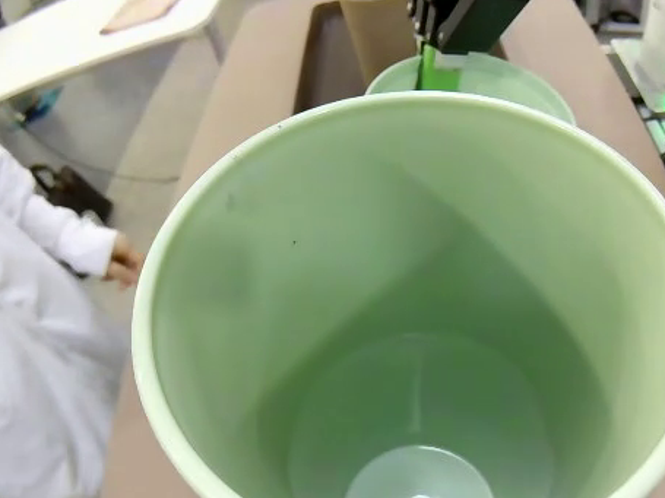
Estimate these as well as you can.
Input: what's the gap in depth from the spot at (607, 142) to the spot at (550, 81)
Tell me briefly.
Output: Roughly 9.0 centimeters farther from the camera.
Input: Estimate the camera's range to the spot at (538, 40). Answer in a sentence.
Output: It's roughly 72.4 centimeters from the lens.
Input: Distance from the spot at (53, 64) to the spot at (538, 40)? Tell me briefly.
Output: Best guess: 105.4 centimeters.
Input: depth from camera for the spot at (176, 133)
Tell me briefly.
Output: Approximately 236.0 centimeters.
